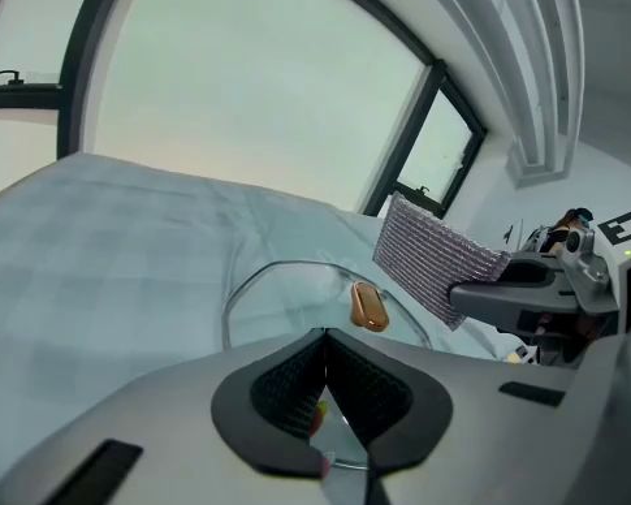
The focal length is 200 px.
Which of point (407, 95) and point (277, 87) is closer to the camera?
point (277, 87)

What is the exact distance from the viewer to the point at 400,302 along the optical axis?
0.371m

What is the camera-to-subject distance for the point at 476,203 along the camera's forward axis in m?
1.333

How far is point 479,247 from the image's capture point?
0.128 metres

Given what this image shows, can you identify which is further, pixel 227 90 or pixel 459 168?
pixel 459 168

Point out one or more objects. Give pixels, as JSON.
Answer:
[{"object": "mesh scrubber", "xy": [431, 262]}]

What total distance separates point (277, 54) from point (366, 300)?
3.252 feet

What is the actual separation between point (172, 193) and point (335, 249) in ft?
1.342

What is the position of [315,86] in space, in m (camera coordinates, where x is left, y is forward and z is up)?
(0.009, 0.730, 0.769)

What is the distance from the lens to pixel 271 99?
2.338ft

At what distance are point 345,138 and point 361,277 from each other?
2.839ft

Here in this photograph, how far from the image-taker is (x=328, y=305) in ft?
0.987

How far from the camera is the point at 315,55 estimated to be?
24.96 inches

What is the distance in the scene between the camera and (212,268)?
10.64 inches

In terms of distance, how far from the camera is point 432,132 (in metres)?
1.068

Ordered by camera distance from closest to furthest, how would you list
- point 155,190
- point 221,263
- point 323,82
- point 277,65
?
point 221,263, point 155,190, point 277,65, point 323,82

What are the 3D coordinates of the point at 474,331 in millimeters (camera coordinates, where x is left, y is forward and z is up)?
(-354, 360, -189)

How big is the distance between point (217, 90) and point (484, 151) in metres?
1.974
